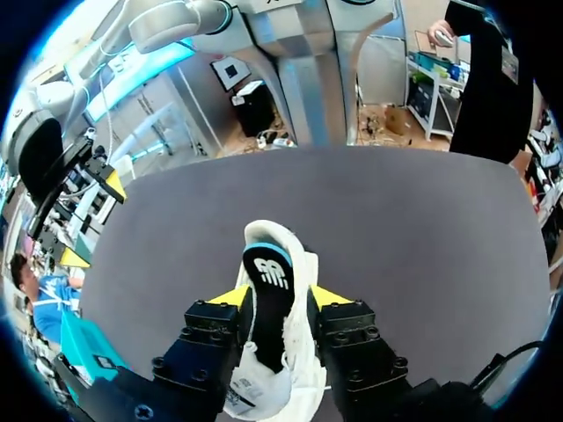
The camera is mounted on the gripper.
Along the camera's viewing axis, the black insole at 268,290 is 0.19 meters out.
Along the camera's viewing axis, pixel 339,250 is 0.28 meters out.
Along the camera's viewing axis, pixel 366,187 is 0.33 meters out.
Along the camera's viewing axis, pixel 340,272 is 0.26 meters out.
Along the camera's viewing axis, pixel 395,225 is 0.27 meters out.
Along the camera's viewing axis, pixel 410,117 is 1.58 meters out.
